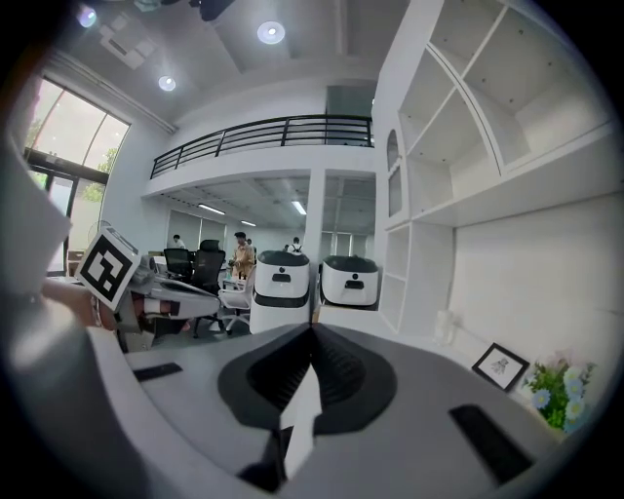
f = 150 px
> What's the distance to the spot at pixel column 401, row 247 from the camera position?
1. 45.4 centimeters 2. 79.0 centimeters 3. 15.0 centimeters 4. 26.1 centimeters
2. 79.0 centimeters
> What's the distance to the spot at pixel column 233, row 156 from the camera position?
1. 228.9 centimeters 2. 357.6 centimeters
1. 228.9 centimeters
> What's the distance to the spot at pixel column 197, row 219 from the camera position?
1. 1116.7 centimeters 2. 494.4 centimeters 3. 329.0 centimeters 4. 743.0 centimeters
2. 494.4 centimeters
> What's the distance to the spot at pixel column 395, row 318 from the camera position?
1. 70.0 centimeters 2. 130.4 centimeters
1. 70.0 centimeters
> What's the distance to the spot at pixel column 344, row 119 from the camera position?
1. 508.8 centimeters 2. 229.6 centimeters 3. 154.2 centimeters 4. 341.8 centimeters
2. 229.6 centimeters
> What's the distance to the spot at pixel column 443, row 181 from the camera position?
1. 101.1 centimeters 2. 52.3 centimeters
2. 52.3 centimeters
